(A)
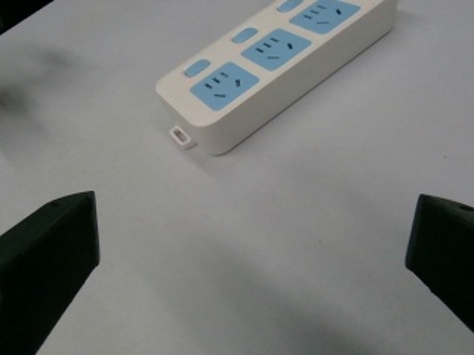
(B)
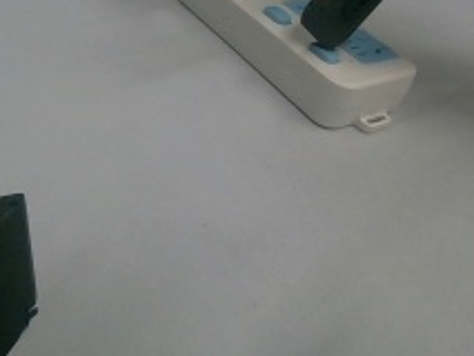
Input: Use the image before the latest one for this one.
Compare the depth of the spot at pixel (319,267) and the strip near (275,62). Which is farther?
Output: The strip near (275,62)
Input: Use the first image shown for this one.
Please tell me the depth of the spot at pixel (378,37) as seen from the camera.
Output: 22.7cm
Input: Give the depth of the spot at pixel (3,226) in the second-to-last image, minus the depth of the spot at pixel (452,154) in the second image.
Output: -5.5cm
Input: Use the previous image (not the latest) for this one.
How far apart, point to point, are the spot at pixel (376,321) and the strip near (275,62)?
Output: 14.7cm
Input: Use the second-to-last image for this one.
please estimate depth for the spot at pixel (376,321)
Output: 13.2cm
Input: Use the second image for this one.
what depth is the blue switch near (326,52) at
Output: 27.0cm
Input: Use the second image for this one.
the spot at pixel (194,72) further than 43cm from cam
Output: Nope
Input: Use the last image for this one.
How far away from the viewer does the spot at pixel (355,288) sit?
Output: 19.4cm
